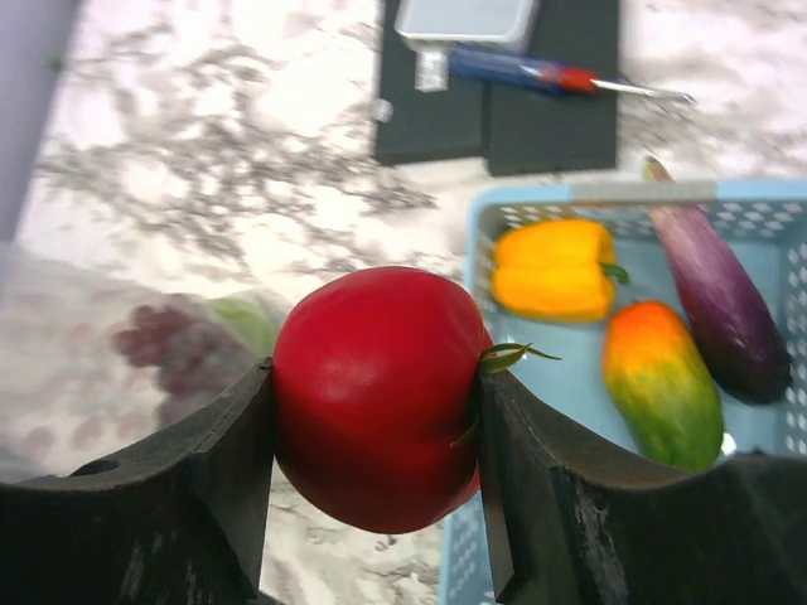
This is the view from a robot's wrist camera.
width (the yellow pepper) - 87 mm
range to the screwdriver - 391 mm
the screwdriver at <483, 63> ↔ the yellow pepper at <552, 270> distance - 186 mm
